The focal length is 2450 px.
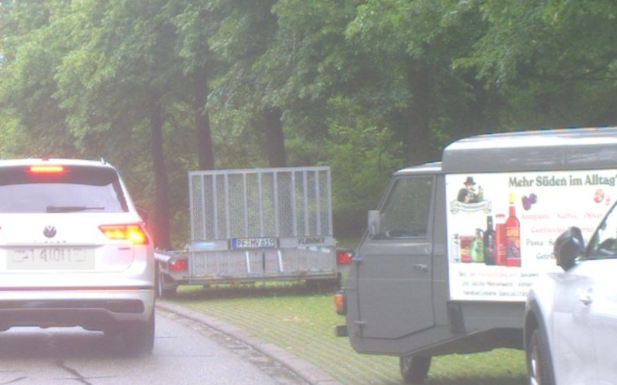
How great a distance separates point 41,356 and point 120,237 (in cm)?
126

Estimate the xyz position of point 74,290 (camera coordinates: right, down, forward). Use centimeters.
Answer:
(-184, 77, 1921)

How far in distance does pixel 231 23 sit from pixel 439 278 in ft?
104

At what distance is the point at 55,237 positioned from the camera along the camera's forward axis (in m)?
19.3

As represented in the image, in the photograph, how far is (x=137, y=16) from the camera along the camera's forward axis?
50.2 metres

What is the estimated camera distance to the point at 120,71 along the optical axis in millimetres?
48977

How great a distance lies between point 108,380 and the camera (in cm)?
1781

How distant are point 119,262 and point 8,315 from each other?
98 cm

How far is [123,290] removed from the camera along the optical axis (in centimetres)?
1930

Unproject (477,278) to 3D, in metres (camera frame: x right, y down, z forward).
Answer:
(1.07, 0.55, 15.73)

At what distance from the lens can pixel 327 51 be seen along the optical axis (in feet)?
136

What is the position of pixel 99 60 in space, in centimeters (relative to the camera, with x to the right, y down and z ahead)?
(-420, -265, 4935)

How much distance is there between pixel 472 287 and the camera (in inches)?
618

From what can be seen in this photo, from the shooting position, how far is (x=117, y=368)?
18919 millimetres

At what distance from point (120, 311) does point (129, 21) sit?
31387mm

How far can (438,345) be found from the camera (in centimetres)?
1603
